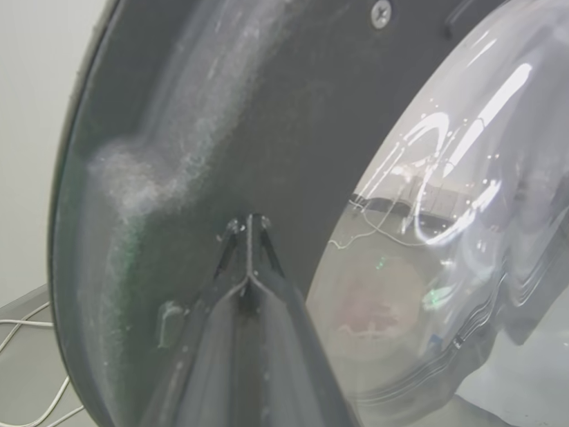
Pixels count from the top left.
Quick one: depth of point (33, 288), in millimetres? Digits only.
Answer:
775
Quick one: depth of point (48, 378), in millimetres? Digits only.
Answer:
649
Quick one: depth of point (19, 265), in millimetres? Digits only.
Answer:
726
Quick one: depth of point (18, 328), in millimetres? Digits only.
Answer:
750
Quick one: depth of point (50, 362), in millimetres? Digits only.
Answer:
681
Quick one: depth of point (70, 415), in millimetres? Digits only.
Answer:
583
